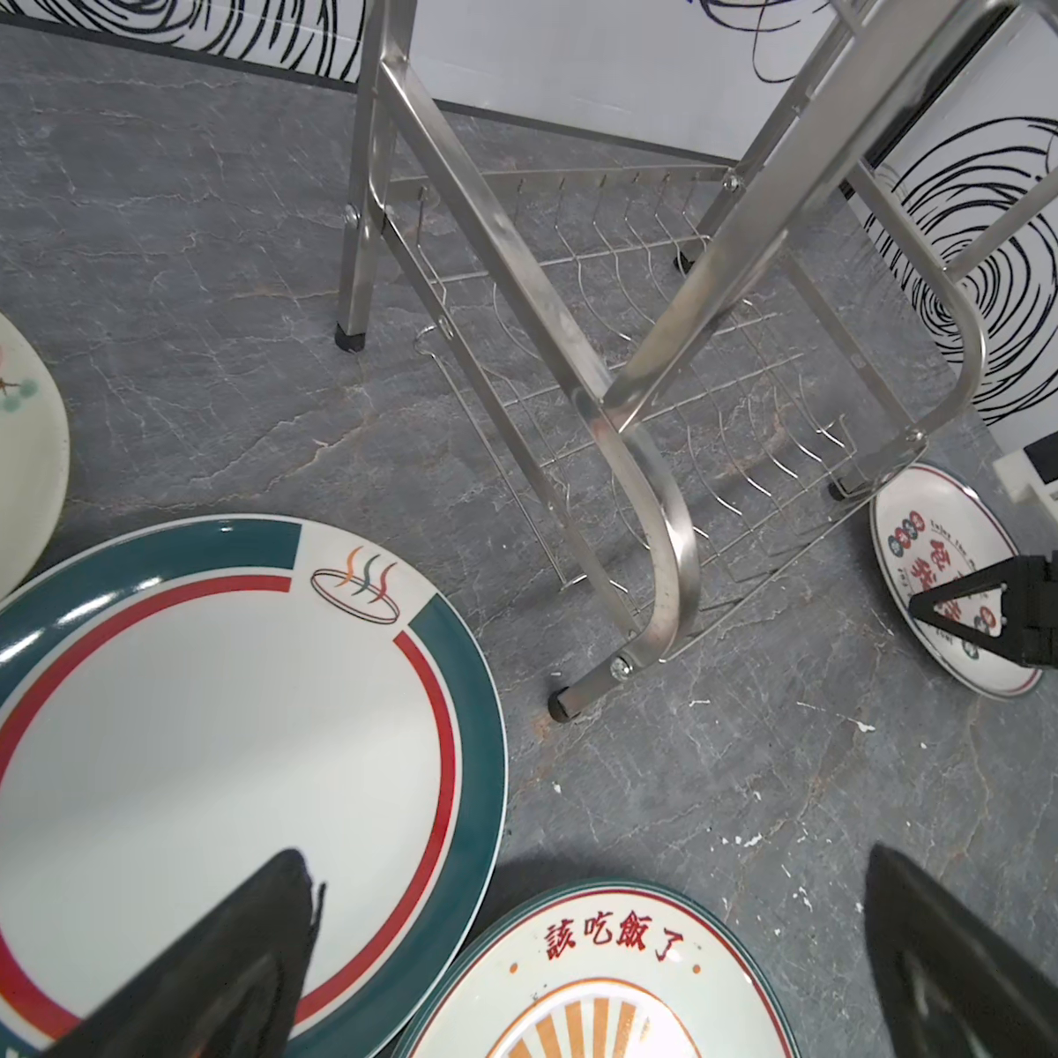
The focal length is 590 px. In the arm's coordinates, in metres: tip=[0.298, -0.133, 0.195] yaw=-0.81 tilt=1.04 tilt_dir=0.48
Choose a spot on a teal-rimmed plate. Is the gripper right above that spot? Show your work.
Teal-rimmed plate: pixel (190, 750)
Spot straight below the gripper: (391, 886)
Offset right in the picture ≈ -0.082 m
Offset up in the picture ≈ 0.044 m
Picture right, in the arm's axes = (cos(yaw), sin(yaw)) = (cos(-0.81), sin(-0.81)) = (0.689, -0.724)
Picture up, in the arm's axes = (-sin(yaw), cos(yaw)) = (0.724, 0.689)
Move = offset right × picture right + offset up × picture up = -0.082 × (0.689, -0.724) + 0.044 × (0.724, 0.689) = (-0.025, 0.090) m
Target = tip + move = (0.298, -0.133) + (-0.025, 0.090) = (0.273, -0.043) m
Distance to move = √((-0.025)² + 0.090²) = 0.093 m
Lined up (within 0.02 m)? 0.093 ≥ 0.02, so no
